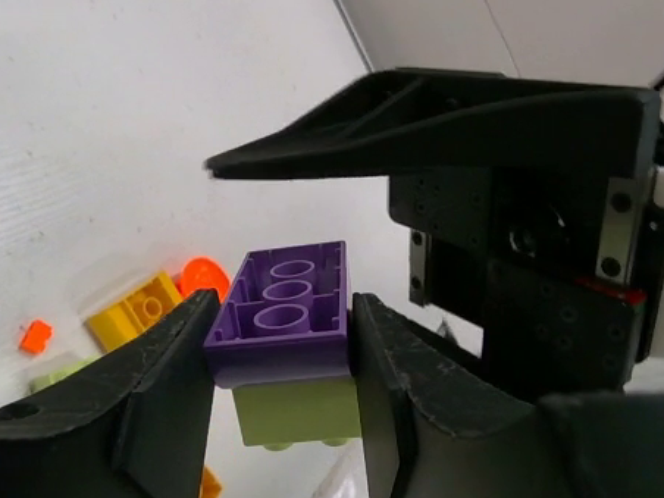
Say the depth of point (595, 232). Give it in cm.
approximately 18.2 centimeters
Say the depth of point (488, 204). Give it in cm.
approximately 20.0 centimeters
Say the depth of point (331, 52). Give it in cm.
approximately 67.5 centimeters
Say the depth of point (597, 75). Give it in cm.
approximately 69.0 centimeters
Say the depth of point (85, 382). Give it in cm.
approximately 8.6 centimeters
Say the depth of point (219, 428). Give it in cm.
approximately 38.9 centimeters
